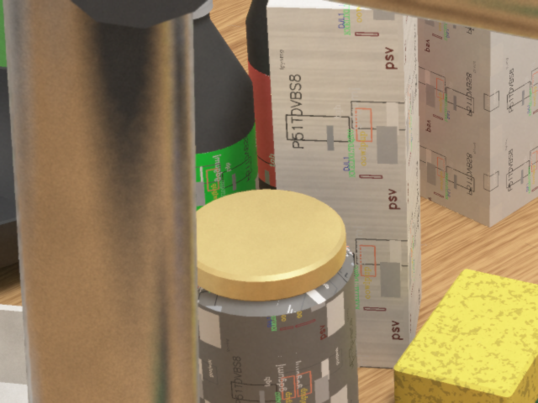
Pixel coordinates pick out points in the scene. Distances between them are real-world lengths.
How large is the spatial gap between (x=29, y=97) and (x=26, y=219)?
0.170ft

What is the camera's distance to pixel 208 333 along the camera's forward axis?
3.761 feet

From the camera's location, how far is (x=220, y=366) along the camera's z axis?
115.2cm

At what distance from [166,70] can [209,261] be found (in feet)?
1.152

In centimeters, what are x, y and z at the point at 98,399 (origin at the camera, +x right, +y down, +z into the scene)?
(-6.2, 7.2, 84.8)

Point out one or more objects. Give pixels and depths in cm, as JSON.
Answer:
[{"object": "jar", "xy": [275, 300], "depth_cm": 113.0}]

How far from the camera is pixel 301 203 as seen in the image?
1176 mm

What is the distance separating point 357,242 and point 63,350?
16.49 inches

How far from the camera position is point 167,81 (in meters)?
0.794

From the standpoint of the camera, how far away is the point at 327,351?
3.785 ft

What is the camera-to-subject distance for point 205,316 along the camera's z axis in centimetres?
114.1

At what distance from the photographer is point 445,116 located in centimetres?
138.5

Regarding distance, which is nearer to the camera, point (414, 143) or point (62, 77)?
point (62, 77)

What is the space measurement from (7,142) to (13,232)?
0.159 m

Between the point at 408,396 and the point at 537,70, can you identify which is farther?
the point at 537,70

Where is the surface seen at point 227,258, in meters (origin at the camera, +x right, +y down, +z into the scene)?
(-0.020, 0.028, 1.137)

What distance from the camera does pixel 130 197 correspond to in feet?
2.646

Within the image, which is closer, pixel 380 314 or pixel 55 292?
pixel 55 292
